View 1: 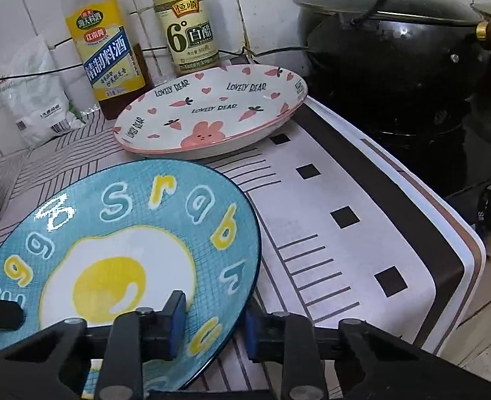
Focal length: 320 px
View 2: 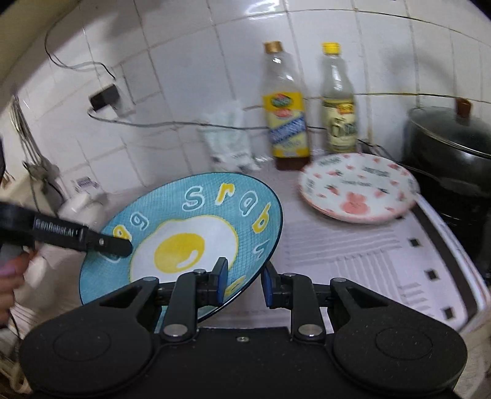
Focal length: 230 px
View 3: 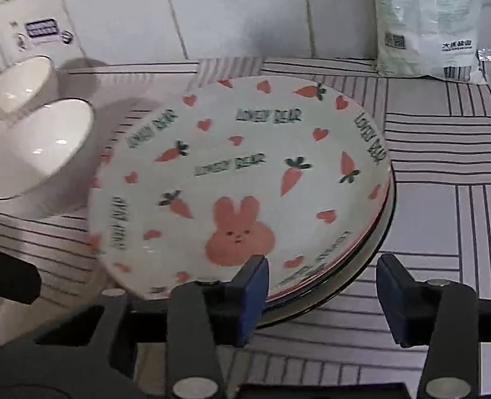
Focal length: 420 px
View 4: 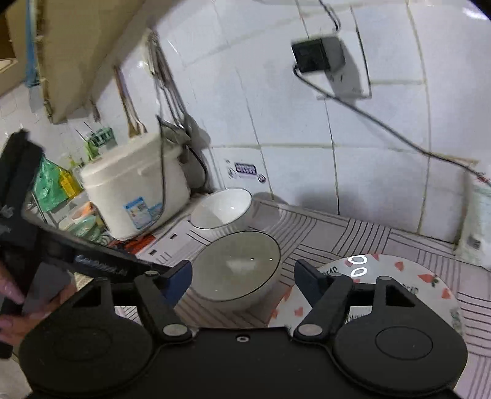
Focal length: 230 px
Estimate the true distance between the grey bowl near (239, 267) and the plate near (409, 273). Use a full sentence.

In the real scene, the grey bowl near (239, 267) and the plate near (409, 273) are separated by 8.8 inches, point to point.

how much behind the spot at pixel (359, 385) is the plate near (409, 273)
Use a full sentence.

Compared with the spot at pixel (359, 385), the plate near (409, 273) is farther from the lens by 6.2 inches.

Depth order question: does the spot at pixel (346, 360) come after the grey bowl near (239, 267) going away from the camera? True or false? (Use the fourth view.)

False.

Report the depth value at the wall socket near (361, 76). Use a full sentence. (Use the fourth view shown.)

The distance from the camera to the wall socket near (361, 76) is 8.8 inches.

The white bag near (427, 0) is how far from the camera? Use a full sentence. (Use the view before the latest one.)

The depth of the white bag near (427, 0) is 11.7 inches.

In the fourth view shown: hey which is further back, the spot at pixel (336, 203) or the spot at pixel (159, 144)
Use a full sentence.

In terms of distance to the camera, between the spot at pixel (336, 203) and the spot at pixel (159, 144) the larger belongs to the spot at pixel (159, 144).

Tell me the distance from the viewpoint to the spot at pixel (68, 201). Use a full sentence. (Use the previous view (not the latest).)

In camera coordinates, the spot at pixel (68, 201) has a depth of 12.5 inches.

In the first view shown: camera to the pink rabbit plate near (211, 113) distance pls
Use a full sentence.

The estimated depth of the pink rabbit plate near (211, 113) from the camera is 13.4 inches.

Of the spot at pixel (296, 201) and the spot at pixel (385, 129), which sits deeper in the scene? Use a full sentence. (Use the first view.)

For the spot at pixel (296, 201) versus the spot at pixel (385, 129), the deeper object is the spot at pixel (385, 129).

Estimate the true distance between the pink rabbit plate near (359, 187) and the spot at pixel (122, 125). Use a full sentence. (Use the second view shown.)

Between the pink rabbit plate near (359, 187) and the spot at pixel (122, 125), the distance is 21.2 inches.

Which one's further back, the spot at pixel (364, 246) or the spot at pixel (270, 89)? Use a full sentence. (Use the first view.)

Given the spot at pixel (364, 246) and the spot at pixel (270, 89), the farther one from the lens is the spot at pixel (270, 89).

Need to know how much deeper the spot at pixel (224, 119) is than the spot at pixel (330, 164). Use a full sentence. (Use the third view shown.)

The spot at pixel (224, 119) is farther from the camera than the spot at pixel (330, 164) by 2.0 inches.

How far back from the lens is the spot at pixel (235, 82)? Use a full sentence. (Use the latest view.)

The distance between the camera and the spot at pixel (235, 82) comes out to 14.5 inches.

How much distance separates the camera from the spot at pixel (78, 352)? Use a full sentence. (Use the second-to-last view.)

From where the picture was taken, the spot at pixel (78, 352) is about 2.7 inches away.

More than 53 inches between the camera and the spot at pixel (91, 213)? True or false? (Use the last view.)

False.

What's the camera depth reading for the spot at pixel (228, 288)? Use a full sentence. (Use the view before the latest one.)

The camera sees the spot at pixel (228, 288) at a depth of 4.1 inches.

